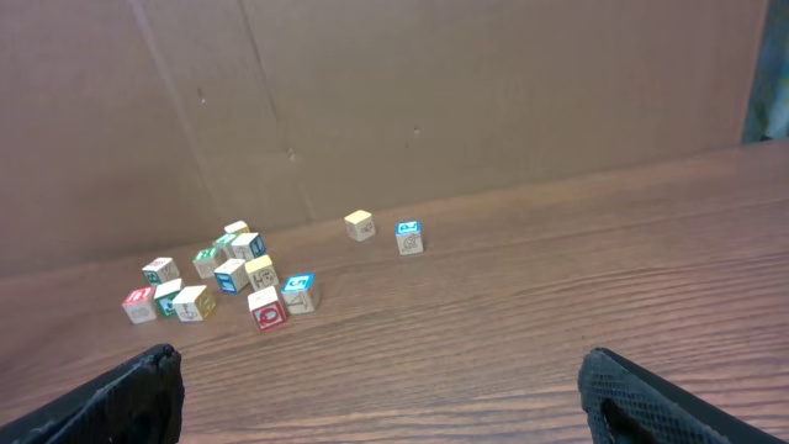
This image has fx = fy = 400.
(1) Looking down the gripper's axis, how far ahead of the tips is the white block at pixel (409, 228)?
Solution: 36.2 centimeters
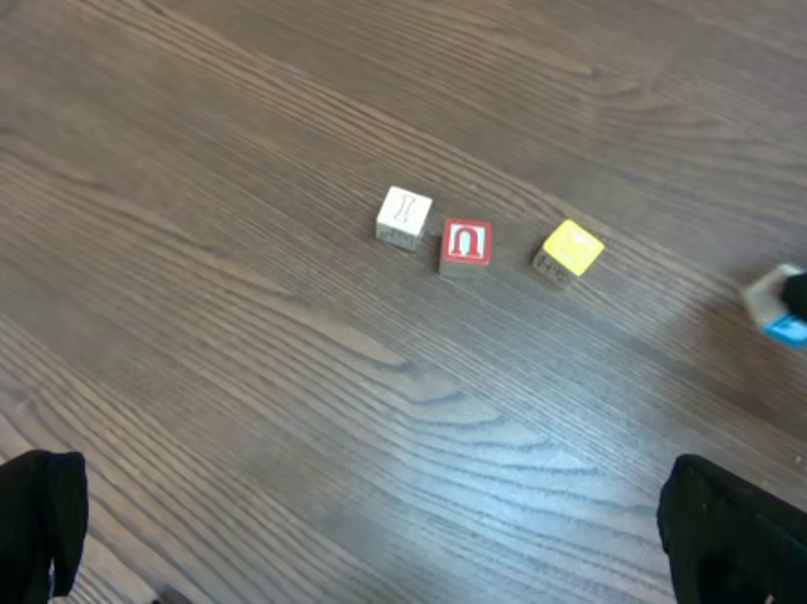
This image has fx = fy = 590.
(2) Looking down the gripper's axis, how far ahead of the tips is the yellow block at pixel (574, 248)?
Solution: 28.1 centimeters
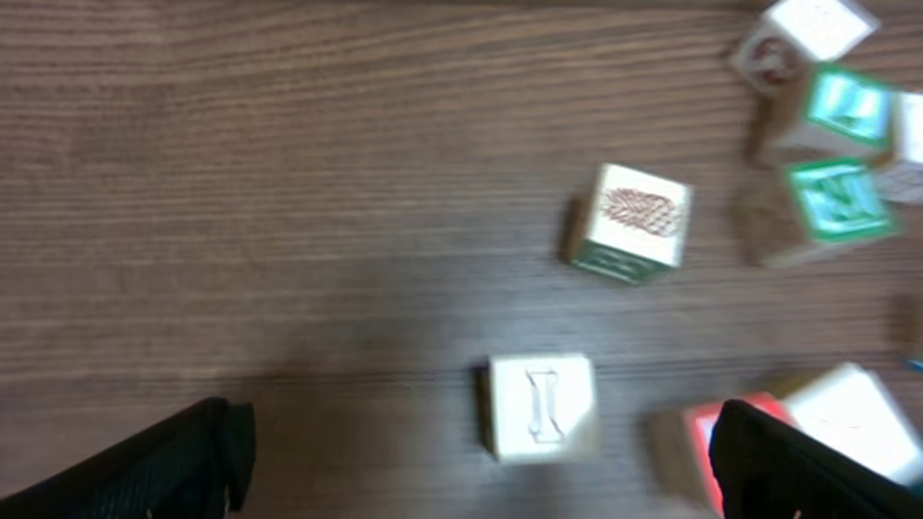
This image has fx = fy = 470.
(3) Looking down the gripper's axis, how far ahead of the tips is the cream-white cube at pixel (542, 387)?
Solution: 3.9 centimeters
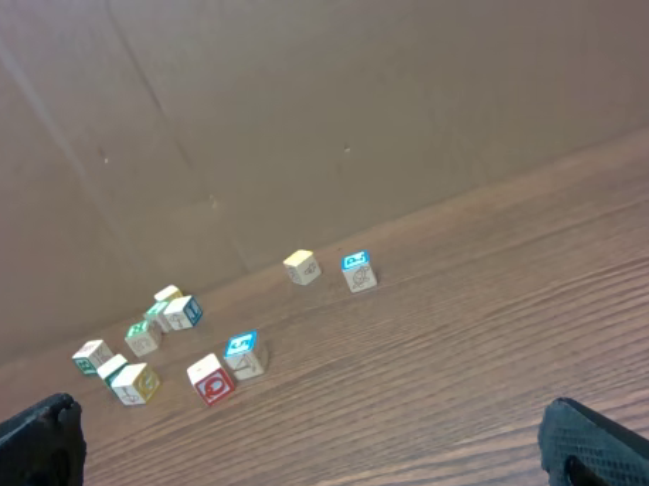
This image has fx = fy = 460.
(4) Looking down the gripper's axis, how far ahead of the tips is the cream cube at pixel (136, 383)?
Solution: 29.3 centimeters
